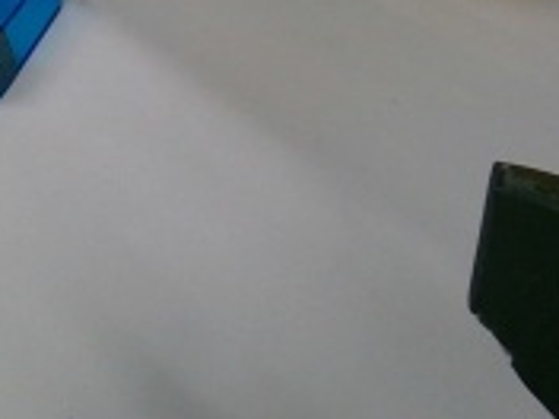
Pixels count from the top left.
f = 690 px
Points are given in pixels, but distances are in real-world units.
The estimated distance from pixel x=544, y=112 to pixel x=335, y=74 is 0.06 m.
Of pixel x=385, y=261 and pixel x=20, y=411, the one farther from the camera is pixel x=385, y=261.
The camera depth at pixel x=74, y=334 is 0.18 m.
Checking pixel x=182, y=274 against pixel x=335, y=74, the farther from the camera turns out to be pixel x=335, y=74.
